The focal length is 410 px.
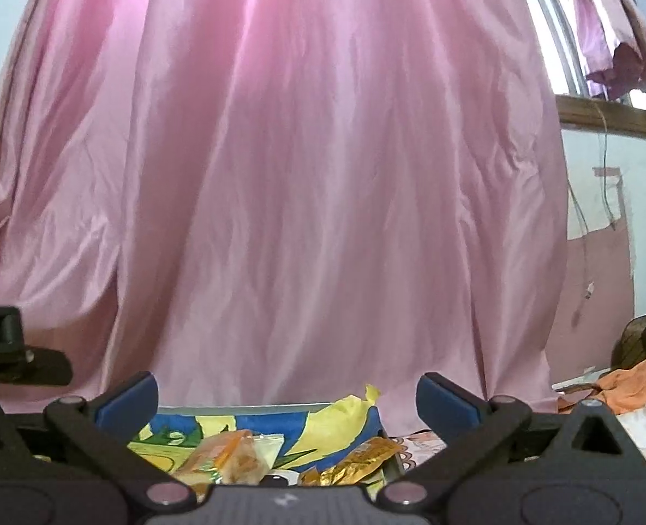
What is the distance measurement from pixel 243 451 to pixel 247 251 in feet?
1.086

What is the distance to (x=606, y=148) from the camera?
0.722m

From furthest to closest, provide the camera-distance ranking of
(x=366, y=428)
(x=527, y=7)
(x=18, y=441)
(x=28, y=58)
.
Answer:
(x=527, y=7) → (x=28, y=58) → (x=366, y=428) → (x=18, y=441)

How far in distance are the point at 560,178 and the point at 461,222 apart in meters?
0.196

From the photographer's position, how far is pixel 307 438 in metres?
0.456

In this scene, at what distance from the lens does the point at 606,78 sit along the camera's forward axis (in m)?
0.725

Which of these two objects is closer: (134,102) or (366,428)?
(366,428)

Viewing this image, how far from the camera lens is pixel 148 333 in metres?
0.566

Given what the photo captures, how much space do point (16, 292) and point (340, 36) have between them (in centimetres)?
62.5

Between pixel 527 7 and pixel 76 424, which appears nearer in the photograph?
pixel 76 424

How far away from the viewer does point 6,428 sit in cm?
5.8

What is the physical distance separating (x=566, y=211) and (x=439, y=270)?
25.0 cm

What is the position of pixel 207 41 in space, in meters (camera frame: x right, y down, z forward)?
(-0.180, -0.364, 0.571)

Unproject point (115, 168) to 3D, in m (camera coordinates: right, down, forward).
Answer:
(-0.327, -0.154, 0.573)

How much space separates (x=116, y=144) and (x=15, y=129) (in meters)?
0.179

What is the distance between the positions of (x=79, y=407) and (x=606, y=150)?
99.5cm

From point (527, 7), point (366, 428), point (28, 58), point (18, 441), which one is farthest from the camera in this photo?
point (527, 7)

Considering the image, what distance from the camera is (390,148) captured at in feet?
1.871

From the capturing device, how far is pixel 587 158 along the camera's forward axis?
719mm

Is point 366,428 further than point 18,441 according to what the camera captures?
Yes

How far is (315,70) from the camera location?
0.556 metres

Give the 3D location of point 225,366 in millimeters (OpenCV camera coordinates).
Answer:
(-141, 152, 566)

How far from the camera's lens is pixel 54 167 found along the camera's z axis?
537mm
